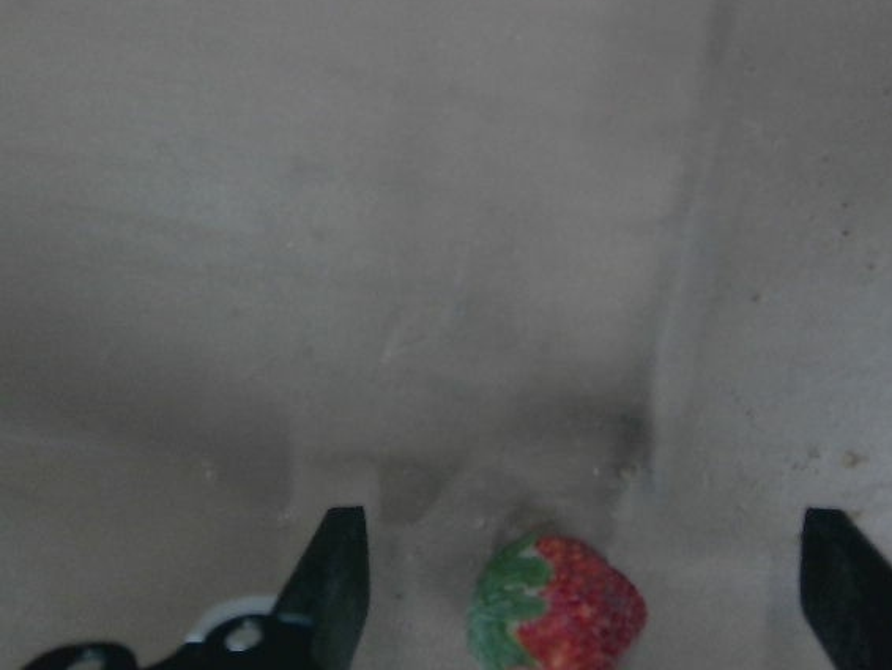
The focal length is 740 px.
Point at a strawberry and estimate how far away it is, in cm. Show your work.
Pixel: (555, 607)
Opposite edges: (473, 602), (643, 602)
Size in pixels = 643 - 473 = 170 px
Actual size ~ 3.7 cm
Distance = focal length * actual size / size in pixels = 740 * 3.7 / 170 = 16.1 cm
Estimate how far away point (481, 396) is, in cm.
15.6
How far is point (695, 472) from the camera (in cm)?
16.5
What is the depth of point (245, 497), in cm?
15.4
